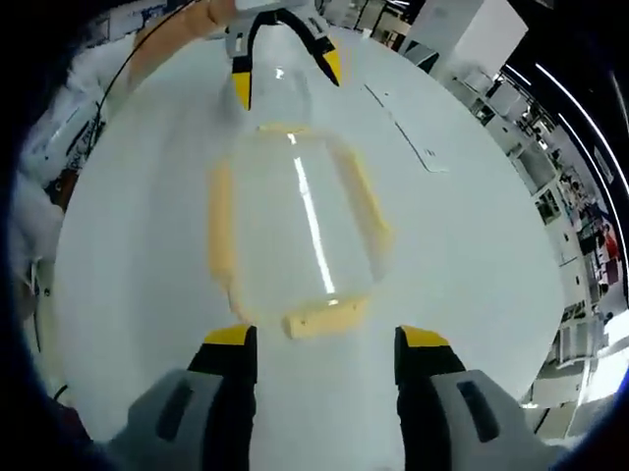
distance from camera to point x=434, y=342 in cm? Number only.

8.1

Would you say point x=304, y=369 sits under 28 cm away from the camera? (yes/no)

yes

what is distance between point x=378, y=370 and point x=434, y=342
In cm, please. Number only.

9.3

Going by depth from the camera, is point x=244, y=201 the nearer one relative to point x=378, y=370? (yes/no)

no

Camera distance of point x=268, y=237 in cm? Number only.

17.6

Point x=313, y=62 vs point x=261, y=338: is the first one farther from the camera? (yes/no)

yes

